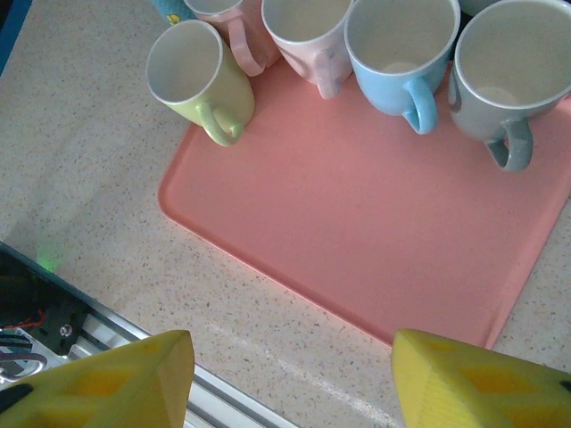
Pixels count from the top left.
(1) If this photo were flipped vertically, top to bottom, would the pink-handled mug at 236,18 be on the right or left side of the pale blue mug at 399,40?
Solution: left
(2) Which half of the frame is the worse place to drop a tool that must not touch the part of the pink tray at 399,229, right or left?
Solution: right
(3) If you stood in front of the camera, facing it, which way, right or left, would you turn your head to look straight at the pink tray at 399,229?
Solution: left
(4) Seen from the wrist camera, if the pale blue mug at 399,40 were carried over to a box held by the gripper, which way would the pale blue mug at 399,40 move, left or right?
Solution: left
